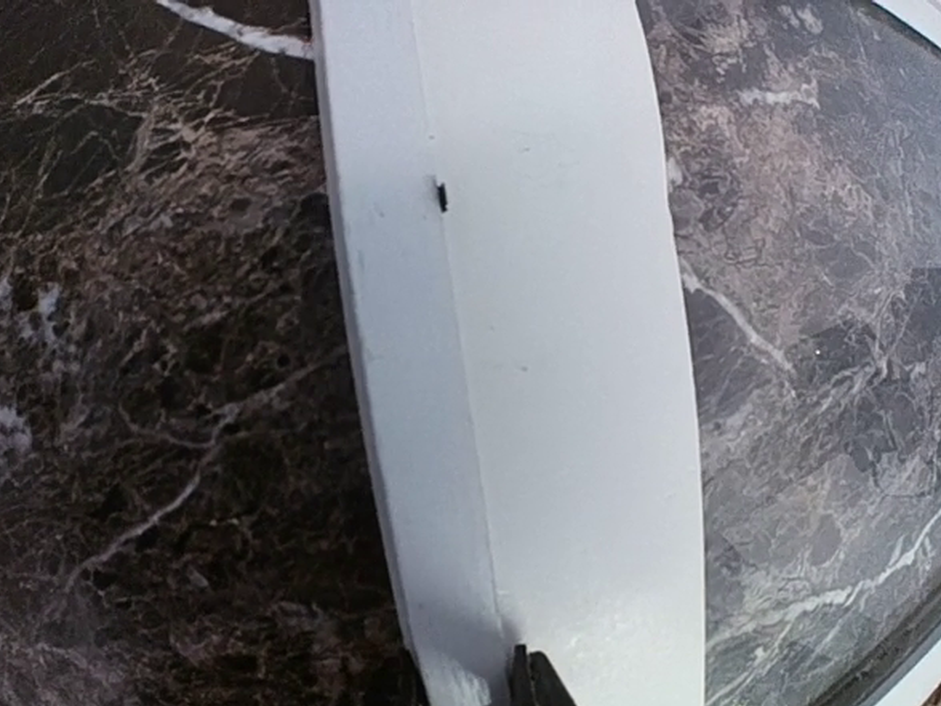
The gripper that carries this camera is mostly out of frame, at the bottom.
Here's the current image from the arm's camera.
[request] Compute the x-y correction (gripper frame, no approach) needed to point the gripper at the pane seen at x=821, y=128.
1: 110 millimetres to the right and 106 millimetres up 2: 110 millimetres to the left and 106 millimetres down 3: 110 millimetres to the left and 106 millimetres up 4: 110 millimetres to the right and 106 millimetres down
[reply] 1
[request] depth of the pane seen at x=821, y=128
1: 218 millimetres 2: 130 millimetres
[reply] 2
